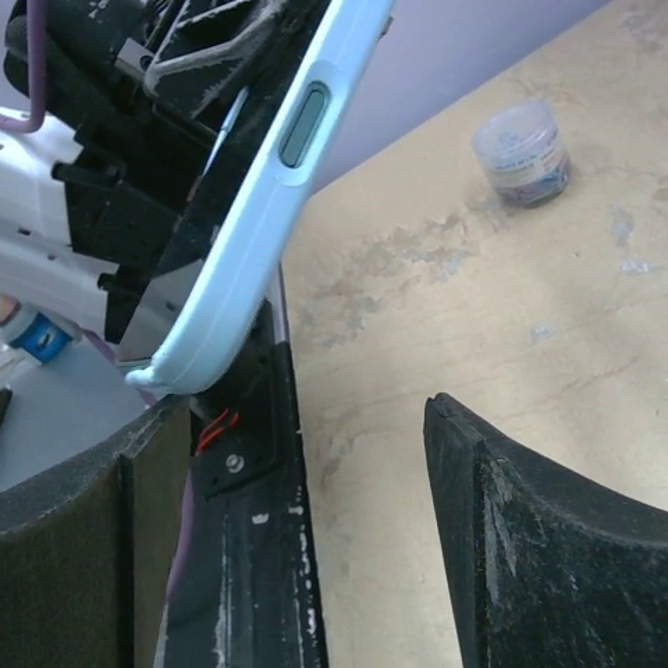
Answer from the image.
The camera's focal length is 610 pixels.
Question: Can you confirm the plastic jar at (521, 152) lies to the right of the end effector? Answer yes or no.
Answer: Yes

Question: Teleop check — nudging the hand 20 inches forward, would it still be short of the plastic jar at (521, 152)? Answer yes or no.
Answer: No

